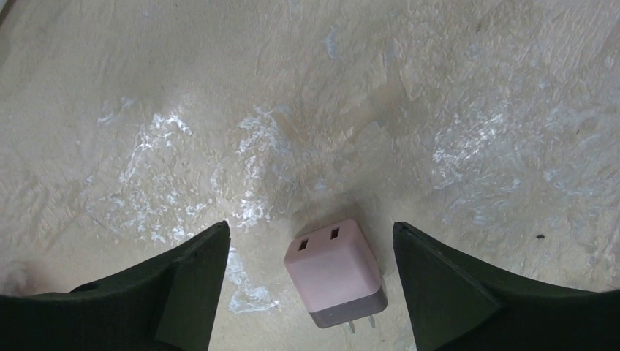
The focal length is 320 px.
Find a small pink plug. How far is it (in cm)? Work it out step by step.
Position in the image: (334, 273)
Endpoints: (319, 229), (350, 321)
Span in pixels = √((350 - 319)² + (321 - 229)²) = 97 px
Physical span ≈ 4.8 cm
Distance = focal length · physical span / span in pixels = 320 · 4.8 / 97 = 15.8 cm
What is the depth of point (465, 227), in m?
0.166
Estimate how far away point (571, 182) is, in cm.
15.4
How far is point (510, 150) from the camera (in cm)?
15.2
